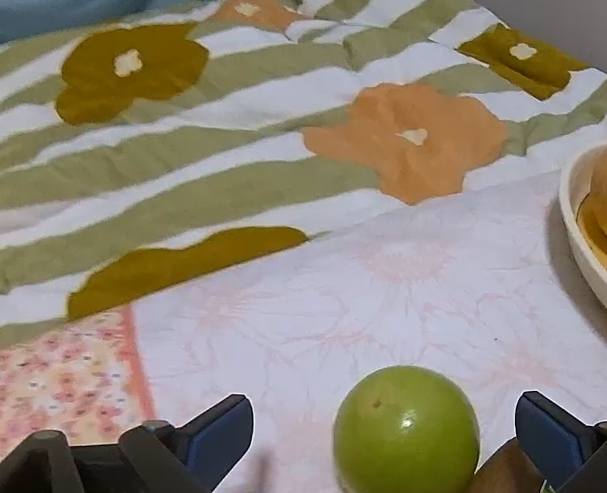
the round green apple at (405,441) distance from viewpoint: 0.143 m.
d(pixel (366,122), the round green apple at (405,441)): 0.576 m.
pixel (248,300) camera distance: 0.242 m.
pixel (322,90) vs pixel (197,246) closest: Pixel (197,246).
pixel (313,201) depth from viewpoint: 0.554 m.
excess range of pixel (366,122) relative to pixel (300,405): 0.467 m.
direct distance pixel (313,201)–pixel (300,405): 0.371 m.
camera depth of pixel (341,139): 0.638 m.
